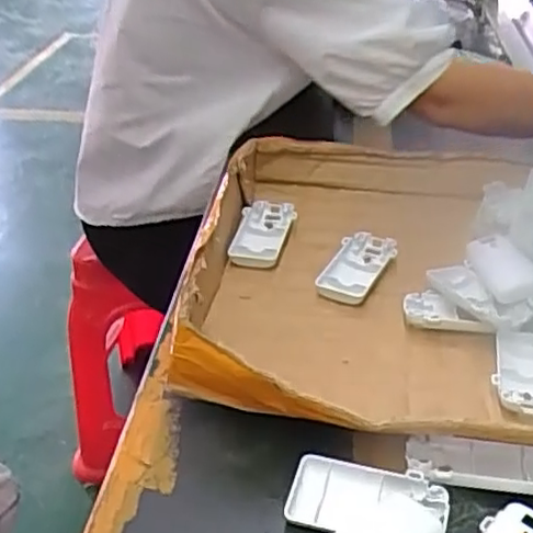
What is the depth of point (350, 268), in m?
0.633
